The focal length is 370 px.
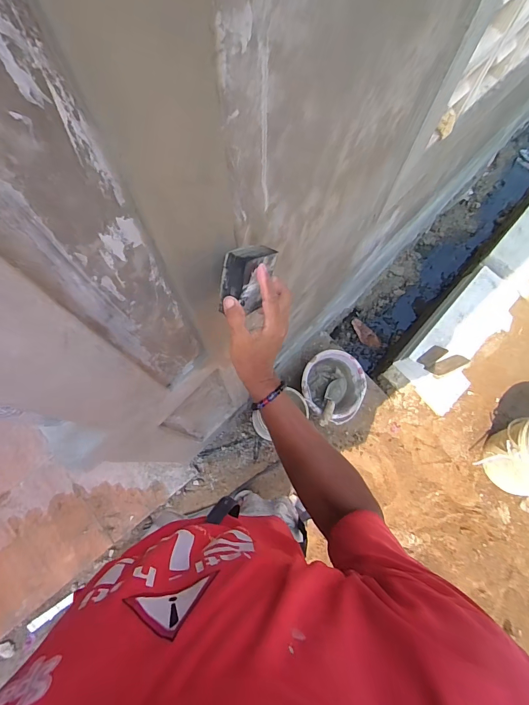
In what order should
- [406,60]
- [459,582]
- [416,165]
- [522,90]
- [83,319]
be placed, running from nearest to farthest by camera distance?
[83,319], [406,60], [416,165], [459,582], [522,90]

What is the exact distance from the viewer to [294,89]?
1.193 feet

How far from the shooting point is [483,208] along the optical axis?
2.100 meters

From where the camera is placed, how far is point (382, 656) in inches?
8.46

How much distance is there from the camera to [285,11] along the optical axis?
288 millimetres

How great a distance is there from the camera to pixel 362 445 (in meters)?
1.409

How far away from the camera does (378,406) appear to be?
4.822 ft

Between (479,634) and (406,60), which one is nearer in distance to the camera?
(479,634)

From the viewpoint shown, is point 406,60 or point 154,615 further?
point 406,60

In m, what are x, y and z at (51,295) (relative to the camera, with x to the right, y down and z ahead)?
(-0.180, -0.049, 0.311)

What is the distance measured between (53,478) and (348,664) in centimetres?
134.7

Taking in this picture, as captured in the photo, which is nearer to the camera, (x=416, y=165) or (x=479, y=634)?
(x=479, y=634)

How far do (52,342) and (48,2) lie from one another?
0.235 m

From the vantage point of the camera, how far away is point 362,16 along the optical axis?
1.193 ft

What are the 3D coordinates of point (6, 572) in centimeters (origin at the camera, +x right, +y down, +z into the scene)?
(-83.7, 71.2, 118.9)

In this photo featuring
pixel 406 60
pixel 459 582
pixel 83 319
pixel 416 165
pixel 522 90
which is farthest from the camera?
pixel 522 90

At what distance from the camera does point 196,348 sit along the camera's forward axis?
65.2cm

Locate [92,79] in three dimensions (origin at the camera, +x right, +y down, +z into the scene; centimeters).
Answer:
(-10.0, -15.9, 21.3)

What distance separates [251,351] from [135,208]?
21.4cm

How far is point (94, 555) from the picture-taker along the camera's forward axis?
1.218 metres

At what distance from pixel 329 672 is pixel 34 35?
370mm

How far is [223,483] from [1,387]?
3.575ft

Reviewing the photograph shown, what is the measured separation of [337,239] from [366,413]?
80.2 centimetres
